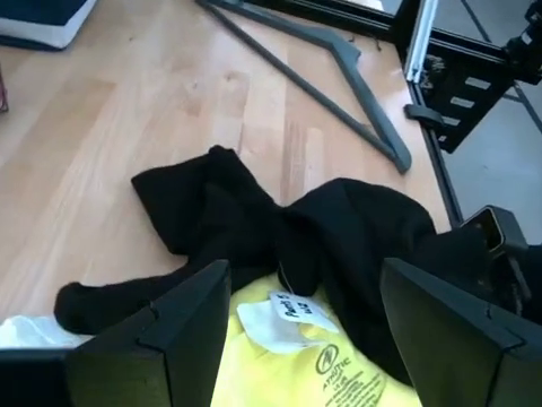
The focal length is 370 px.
[request] Okay, the black cloth seen at <289, 231> versus the yellow cloth seen at <303, 364>: which one's closer to the camera?
(1) the black cloth (2) the yellow cloth
[reply] 2
[request] depth from camera for pixel <489, 228>
(1) 23.0 in (2) 12.9 in
[reply] 2
[request] I want to know how far the yellow cloth seen at <303, 364> is from the black cloth seen at <289, 231>.
(1) 5.9 in (2) 3.2 in (3) 1.7 in (4) 10.9 in
[reply] 2
